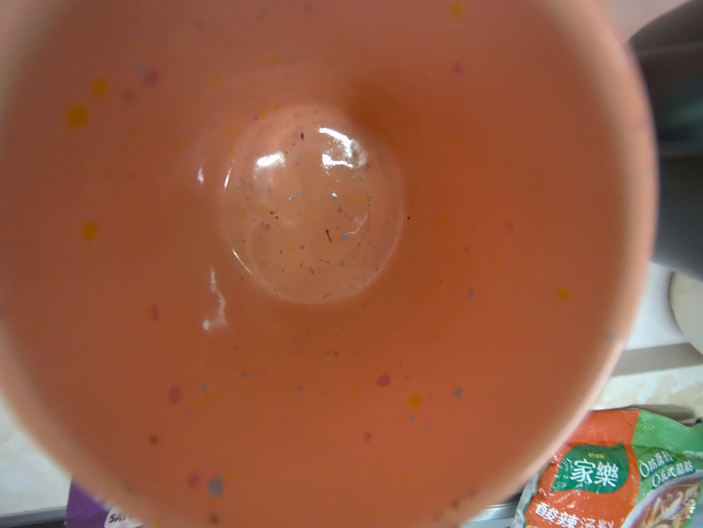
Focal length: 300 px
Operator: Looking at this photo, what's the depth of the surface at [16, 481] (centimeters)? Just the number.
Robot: 14.5
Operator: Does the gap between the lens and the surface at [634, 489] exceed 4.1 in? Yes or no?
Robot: yes
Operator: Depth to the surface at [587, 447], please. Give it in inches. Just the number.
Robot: 7.2
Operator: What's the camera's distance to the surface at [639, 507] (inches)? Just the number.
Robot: 7.4
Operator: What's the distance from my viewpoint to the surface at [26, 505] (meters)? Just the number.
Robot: 0.150
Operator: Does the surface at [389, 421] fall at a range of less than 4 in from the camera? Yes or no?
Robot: yes
